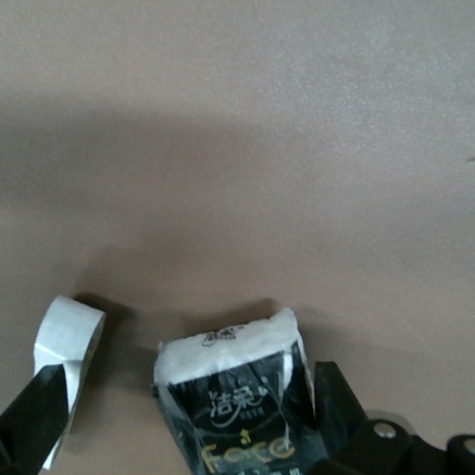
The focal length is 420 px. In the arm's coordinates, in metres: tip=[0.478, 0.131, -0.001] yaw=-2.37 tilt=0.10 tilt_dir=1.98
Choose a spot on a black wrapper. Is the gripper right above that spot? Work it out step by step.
Black wrapper: at (232, 413)
Where the gripper would land: (191, 371)
Error right in the image ≈ 0.016 m
Error up in the image ≈ 0.002 m
Image right, in the arm's axes = (cos(yaw), sin(yaw)) = (cos(-2.37), sin(-2.37)) = (-0.717, -0.697)
Image up, in the arm's axes = (-sin(yaw), cos(yaw)) = (0.697, -0.717)
Move = error right × image right + error up × image up = 0.016 × (-0.717, -0.697) + 0.002 × (0.697, -0.717) = (-0.010, -0.013) m
New position = tip + move = (0.478, 0.131) + (-0.010, -0.013) = (0.468, 0.118) m
Length of the move = √((-0.010)² + (-0.013)²) = 0.016 m
Lined up (within 0.02 m)? 0.016 < 0.02, so yes
